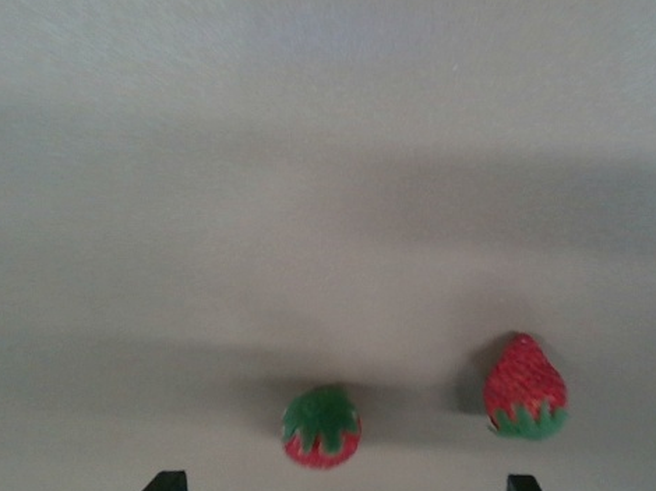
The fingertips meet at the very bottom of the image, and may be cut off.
[INFO] the strawberry at (522,387) horizontal side vs hand: Right
[INFO] Hand cam up/down from the gripper axis for the strawberry at (522,387): Up
